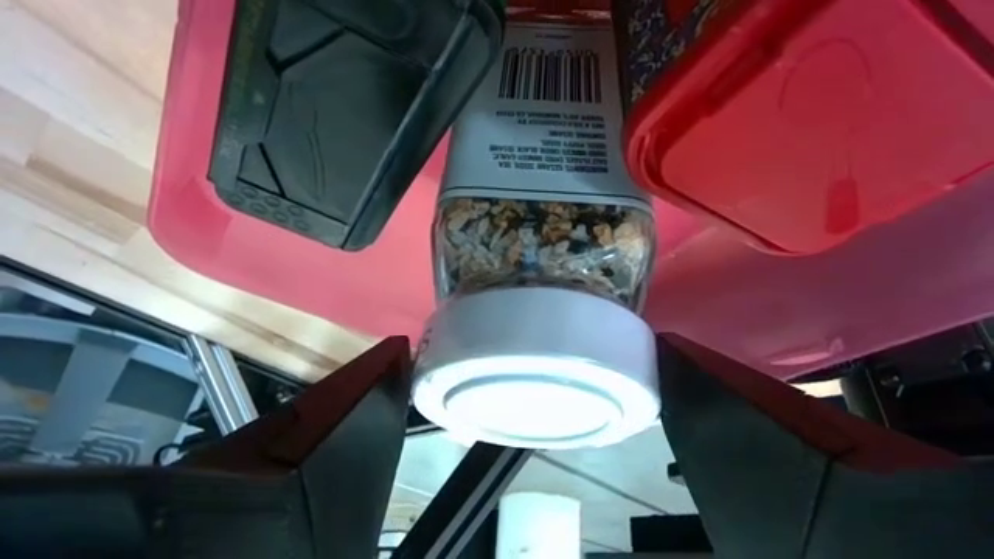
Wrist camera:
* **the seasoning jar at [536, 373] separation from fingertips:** 2.6 centimetres
